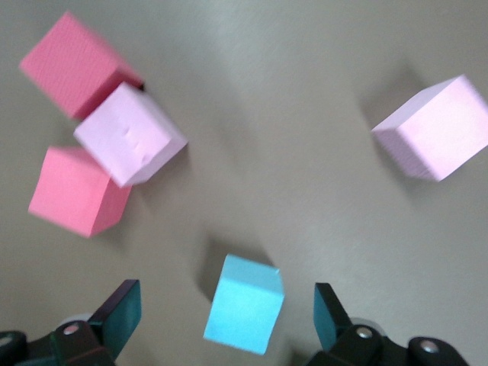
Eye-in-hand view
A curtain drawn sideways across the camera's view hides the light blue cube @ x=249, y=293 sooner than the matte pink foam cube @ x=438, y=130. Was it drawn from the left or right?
Left
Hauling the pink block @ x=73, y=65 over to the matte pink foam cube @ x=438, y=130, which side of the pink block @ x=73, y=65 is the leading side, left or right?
Right
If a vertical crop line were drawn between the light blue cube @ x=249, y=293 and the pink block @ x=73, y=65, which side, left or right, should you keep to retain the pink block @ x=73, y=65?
Left
